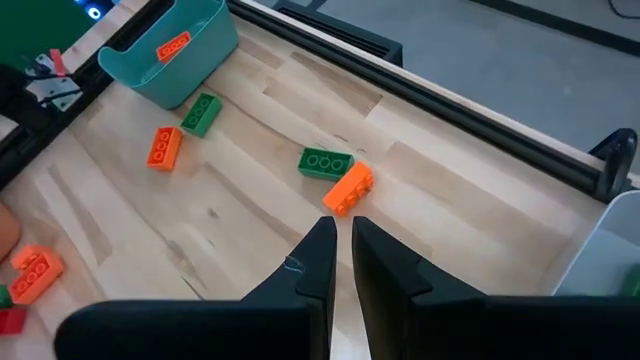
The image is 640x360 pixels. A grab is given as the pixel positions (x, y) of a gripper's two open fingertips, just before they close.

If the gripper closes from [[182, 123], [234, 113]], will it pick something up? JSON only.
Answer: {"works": false, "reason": "blocked"}

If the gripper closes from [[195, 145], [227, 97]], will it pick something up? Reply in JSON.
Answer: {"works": true}

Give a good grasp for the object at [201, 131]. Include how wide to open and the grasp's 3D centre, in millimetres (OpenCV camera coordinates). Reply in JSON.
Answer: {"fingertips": [[190, 142], [219, 95]], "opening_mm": 87, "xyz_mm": [-175, -91, 501]}

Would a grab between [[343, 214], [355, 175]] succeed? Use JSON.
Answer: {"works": false, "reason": "too_narrow"}

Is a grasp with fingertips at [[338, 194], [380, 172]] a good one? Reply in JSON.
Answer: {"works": false, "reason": "finger_hits_object"}

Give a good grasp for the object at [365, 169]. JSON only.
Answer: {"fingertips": [[328, 222], [370, 163]]}

